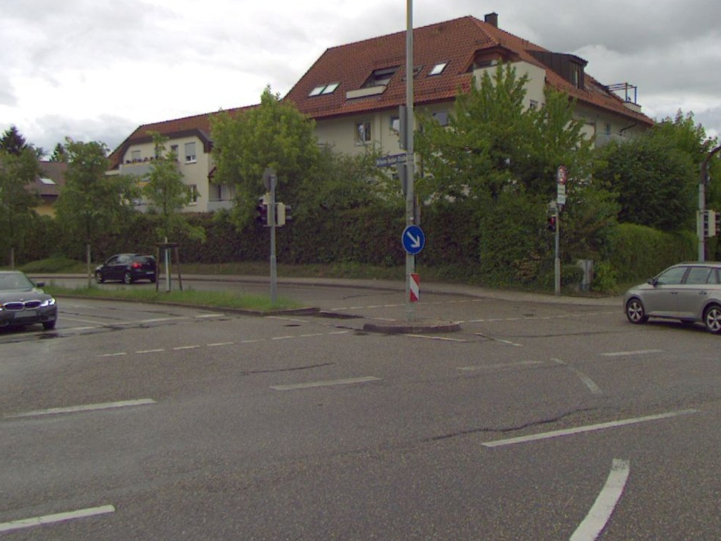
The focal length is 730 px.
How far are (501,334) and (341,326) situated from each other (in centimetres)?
310

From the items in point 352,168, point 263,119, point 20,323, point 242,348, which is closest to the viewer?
point 242,348

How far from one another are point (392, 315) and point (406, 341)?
306cm

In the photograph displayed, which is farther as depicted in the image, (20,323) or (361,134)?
(361,134)

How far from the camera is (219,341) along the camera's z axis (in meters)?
12.4

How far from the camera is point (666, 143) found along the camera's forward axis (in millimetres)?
37426

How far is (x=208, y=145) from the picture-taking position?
39.4 m

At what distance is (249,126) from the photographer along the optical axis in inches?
1560

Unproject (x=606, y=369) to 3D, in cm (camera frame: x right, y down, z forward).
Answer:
(310, 120, 965)

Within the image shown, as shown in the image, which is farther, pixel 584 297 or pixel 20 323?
pixel 584 297

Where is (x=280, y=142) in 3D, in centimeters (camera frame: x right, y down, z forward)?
(-398, -604, 3564)

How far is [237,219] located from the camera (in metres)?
38.2

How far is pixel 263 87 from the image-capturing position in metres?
39.8

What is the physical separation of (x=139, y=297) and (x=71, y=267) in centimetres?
2496

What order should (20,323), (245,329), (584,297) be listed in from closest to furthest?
(245,329), (20,323), (584,297)

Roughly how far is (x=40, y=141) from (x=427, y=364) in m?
27.6

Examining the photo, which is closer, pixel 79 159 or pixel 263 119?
pixel 79 159

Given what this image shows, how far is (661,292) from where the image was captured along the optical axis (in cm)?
1737

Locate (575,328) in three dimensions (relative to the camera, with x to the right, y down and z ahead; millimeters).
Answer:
(4243, 1094, 15006)

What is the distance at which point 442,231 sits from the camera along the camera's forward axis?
30.2m

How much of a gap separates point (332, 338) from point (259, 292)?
771 centimetres

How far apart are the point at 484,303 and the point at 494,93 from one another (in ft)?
40.6

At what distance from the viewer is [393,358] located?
1034 cm
